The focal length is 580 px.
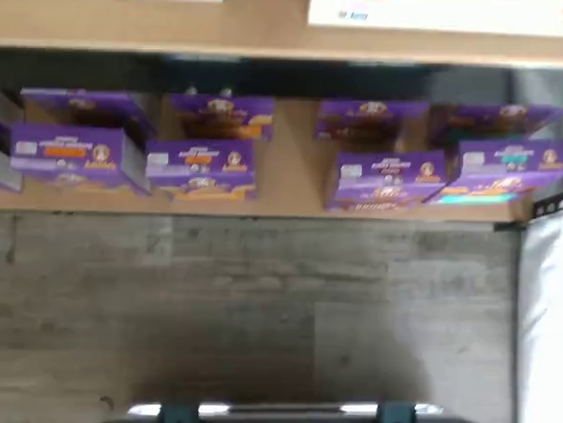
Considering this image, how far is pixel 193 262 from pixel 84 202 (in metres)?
0.204

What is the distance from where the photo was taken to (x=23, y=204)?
3.088ft

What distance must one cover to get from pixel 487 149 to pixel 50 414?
2.627 feet

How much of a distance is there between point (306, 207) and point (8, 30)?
67.1 centimetres

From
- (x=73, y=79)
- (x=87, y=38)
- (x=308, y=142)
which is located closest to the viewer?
(x=87, y=38)

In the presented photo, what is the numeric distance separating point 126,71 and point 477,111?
57.8 cm

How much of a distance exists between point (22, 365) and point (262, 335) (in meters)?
0.404

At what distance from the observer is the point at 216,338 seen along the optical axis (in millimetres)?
979

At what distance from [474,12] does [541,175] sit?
1.790 feet

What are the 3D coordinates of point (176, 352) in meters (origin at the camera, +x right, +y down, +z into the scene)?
(-0.178, 0.238, 0.976)

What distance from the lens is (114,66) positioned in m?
0.315

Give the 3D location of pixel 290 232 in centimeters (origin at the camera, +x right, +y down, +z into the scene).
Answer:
(1.6, 3.6, 100.0)

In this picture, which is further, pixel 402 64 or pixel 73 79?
pixel 73 79

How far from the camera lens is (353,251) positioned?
996 millimetres

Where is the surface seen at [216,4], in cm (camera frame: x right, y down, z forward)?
(-3.2, -10.1, 28.8)

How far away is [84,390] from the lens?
96.8cm

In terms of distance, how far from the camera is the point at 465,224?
0.999 metres

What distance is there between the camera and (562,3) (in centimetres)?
25.8

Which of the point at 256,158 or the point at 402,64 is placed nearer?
the point at 402,64

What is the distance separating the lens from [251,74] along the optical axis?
1.046 ft

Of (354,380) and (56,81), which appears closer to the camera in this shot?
(56,81)

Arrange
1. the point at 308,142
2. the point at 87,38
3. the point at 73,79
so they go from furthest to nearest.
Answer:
the point at 308,142
the point at 73,79
the point at 87,38

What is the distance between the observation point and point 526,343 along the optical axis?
958mm
